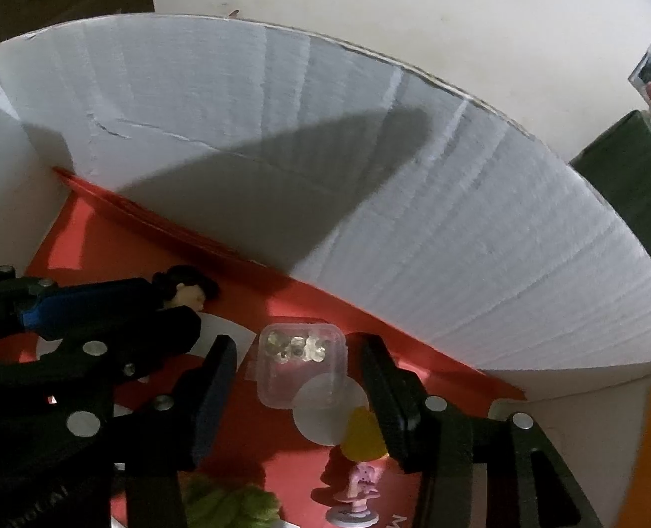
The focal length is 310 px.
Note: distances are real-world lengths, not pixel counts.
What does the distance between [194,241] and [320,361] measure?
0.068 meters

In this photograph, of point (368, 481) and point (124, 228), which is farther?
point (124, 228)

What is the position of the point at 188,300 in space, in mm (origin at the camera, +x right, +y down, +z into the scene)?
(-55, 15, 114)

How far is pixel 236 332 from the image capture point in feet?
0.397

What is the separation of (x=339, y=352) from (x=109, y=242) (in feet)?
0.398

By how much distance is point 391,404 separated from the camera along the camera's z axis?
0.263 feet

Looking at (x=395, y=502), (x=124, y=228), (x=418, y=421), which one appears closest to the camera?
(x=418, y=421)

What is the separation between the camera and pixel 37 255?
4.51 inches

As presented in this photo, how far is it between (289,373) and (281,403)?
1.2cm

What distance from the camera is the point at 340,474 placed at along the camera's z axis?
0.105 metres

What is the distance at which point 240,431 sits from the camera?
10.7 cm

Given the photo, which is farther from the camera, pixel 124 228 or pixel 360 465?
pixel 124 228

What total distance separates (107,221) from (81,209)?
0.024m

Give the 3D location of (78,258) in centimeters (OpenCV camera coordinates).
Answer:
(-12.4, -0.3, 11.9)

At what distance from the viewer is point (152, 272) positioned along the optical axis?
0.123 m

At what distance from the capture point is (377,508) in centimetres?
10.0

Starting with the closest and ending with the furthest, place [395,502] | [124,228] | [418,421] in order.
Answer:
[418,421] < [395,502] < [124,228]

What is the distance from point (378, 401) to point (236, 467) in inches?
2.58

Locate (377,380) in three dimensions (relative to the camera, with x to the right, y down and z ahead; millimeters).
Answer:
(17, 37, 93)

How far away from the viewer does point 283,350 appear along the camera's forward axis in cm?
11.4

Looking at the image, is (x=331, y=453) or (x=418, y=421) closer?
(x=418, y=421)

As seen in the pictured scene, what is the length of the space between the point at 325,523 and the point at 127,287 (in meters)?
0.129

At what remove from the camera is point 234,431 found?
0.349 ft
